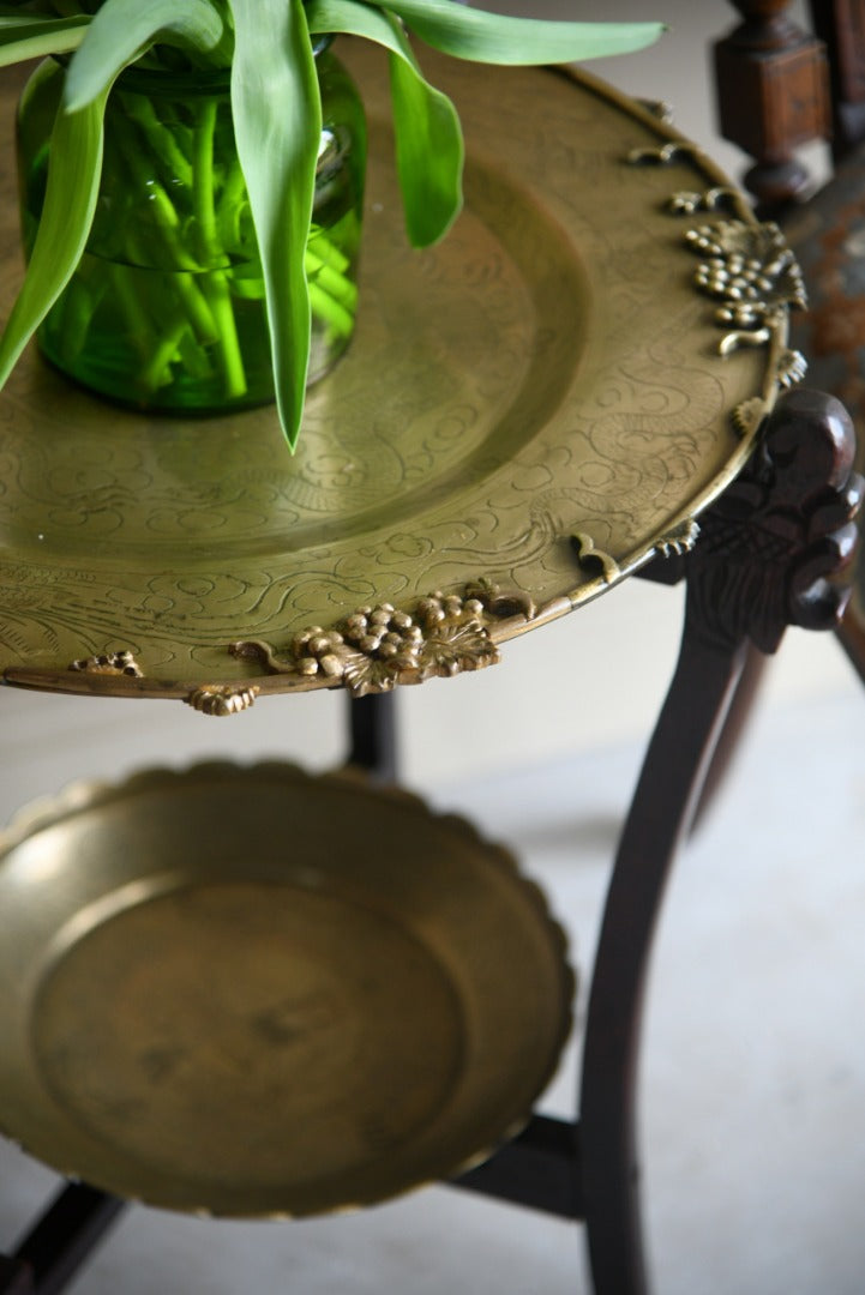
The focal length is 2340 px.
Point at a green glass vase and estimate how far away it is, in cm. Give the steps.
Location: (190, 244)
Endpoints: (176, 411), (199, 73)
Size in pixels = √((199 − 176)² + (411 − 73)²) = 339 px
Actual size ≈ 14.5 cm
Distance from the camera = focal length × actual size ÷ size in pixels = 2340 × 14.5 ÷ 339 = 100.1 cm
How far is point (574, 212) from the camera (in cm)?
112.4
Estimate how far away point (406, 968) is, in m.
1.356
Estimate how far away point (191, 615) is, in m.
0.949
